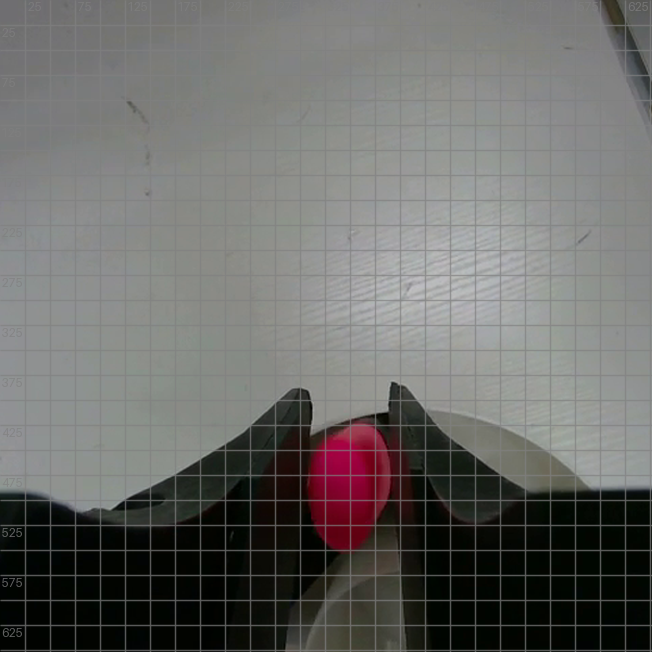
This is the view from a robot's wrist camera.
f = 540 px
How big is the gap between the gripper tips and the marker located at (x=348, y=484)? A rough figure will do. 1in
